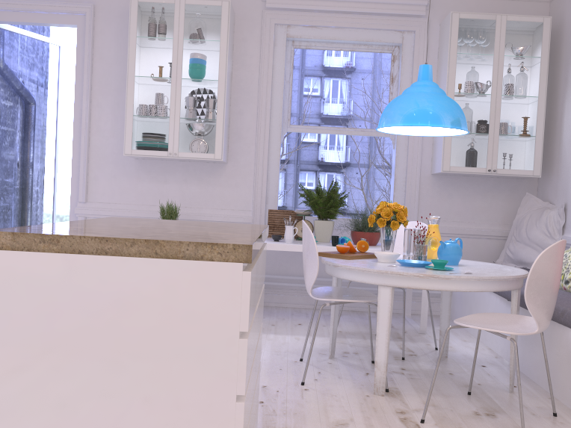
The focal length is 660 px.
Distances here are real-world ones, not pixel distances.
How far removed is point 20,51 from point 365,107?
3.35m

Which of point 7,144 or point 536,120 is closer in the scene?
point 536,120

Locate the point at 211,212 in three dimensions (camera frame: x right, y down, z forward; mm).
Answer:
(-657, -13, 5858)

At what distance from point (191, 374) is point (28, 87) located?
5.65 m

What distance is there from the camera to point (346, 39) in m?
5.85

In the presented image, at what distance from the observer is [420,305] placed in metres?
5.86

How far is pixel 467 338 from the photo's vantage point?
15.9ft

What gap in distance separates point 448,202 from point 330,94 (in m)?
1.42

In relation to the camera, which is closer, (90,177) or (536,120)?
(536,120)

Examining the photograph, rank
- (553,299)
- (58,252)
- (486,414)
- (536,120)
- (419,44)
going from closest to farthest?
(58,252), (553,299), (486,414), (536,120), (419,44)

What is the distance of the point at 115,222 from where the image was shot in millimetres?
2276

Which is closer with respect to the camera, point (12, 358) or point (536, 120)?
point (12, 358)

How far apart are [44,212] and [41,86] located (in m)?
1.27

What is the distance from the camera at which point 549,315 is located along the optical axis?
286cm

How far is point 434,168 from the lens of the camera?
571 centimetres

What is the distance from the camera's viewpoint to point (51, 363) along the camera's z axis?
5.26 ft

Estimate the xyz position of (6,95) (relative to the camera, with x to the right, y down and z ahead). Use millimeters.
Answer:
(-2635, -1121, 6276)

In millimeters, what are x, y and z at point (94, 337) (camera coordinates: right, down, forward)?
(-462, 299, 1601)

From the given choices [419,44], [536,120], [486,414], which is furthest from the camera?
[419,44]

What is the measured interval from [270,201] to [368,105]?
1.24m

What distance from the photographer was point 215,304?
1596 millimetres

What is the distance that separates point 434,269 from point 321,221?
1915 mm

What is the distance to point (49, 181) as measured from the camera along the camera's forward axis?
6.82 m
